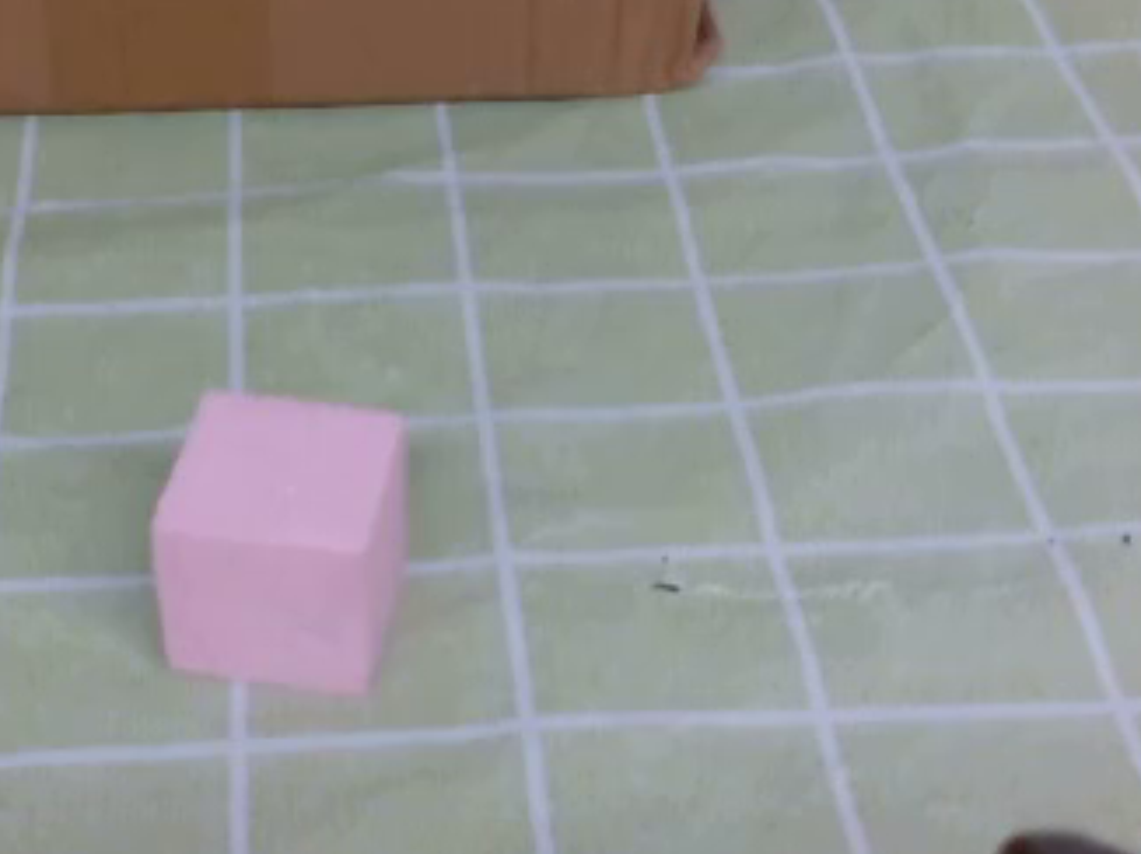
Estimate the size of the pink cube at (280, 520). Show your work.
Actual span ≈ 4.7 cm
Opposite edges: (258, 680), (298, 399)
Span in pixels = √((298 − 258)² + (680 − 399)²) = 284 px
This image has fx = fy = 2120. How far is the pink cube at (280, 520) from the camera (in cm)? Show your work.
Depth = focal length × actual span ÷ span in pixels = 2120 × 4.7 ÷ 284 = 35.1 cm
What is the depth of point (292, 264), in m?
0.440
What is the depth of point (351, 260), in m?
0.440
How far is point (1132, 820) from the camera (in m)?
0.330
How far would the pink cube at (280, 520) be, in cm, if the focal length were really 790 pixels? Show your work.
Depth = focal length × actual span ÷ span in pixels = 790 × 4.7 ÷ 284 = 13.1 cm
